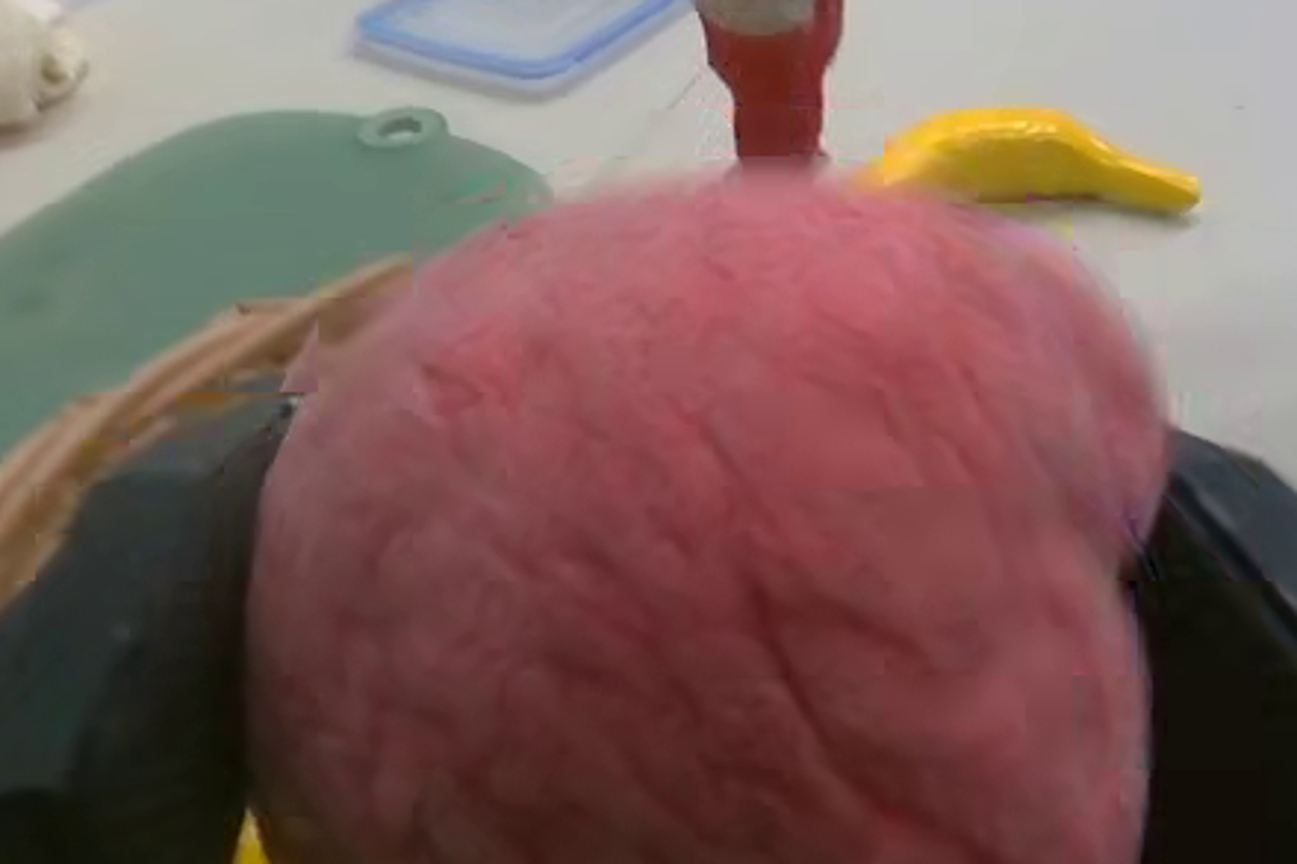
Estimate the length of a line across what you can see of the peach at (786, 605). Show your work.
Real span ≈ 5.4 cm
Opposite edges: (249, 605), (1130, 605)
Apparent span = 1130 - 249 = 881 px
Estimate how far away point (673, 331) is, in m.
0.067
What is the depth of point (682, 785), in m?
0.061
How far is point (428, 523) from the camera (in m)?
0.068
